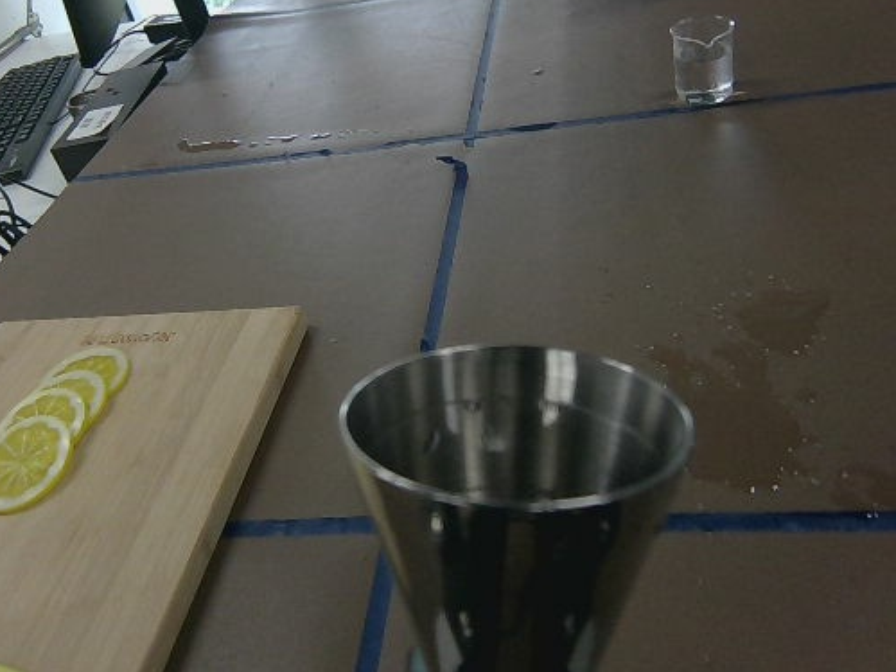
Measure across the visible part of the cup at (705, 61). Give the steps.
True span ≈ 4.5 cm
Edge pixels: (674, 61), (731, 61)
Span in the image = 731 - 674 = 57 px
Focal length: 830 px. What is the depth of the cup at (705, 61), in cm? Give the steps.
Distance = focal length · true span / span in the image = 830 · 4.5 / 57 = 65.5 cm
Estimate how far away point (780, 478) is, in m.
0.393
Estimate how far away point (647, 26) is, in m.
0.844
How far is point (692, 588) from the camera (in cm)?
35.9
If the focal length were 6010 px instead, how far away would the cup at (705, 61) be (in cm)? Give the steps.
Distance = focal length · true span / span in the image = 6010 · 4.5 / 57 = 474.5 cm
